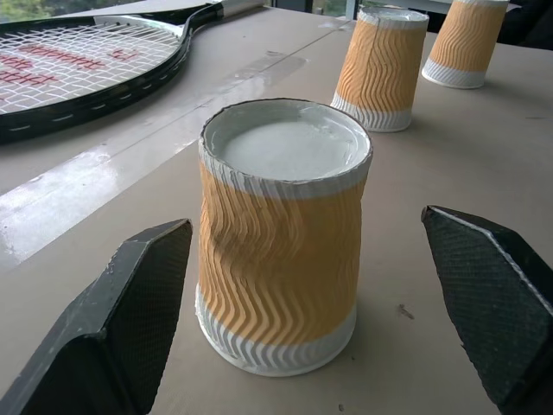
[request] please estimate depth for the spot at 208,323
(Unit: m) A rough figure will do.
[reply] Estimated at 0.13 m.
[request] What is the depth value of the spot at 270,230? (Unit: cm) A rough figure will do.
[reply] Somewhere near 9 cm.
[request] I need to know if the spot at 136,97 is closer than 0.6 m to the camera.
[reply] Yep.
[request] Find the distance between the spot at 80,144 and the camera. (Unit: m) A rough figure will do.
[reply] Estimated at 0.24 m.
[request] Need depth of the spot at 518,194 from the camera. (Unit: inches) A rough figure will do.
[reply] Around 9 in.
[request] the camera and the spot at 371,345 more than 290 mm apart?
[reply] Nope.
